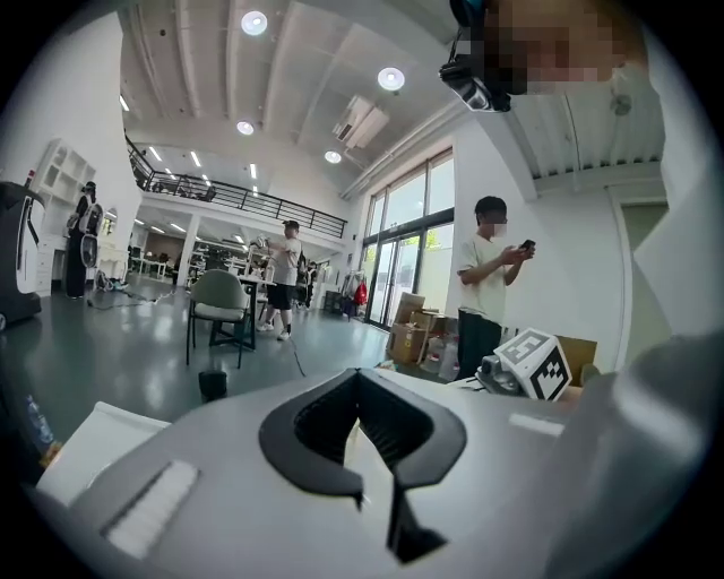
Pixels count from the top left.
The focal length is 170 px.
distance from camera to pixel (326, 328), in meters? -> 3.428 meters
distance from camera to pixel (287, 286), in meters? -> 2.274 meters
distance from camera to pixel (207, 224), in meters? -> 4.798 meters
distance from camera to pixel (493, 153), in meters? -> 1.969 meters
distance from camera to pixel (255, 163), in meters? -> 4.998 meters
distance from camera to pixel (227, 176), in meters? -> 5.667 meters
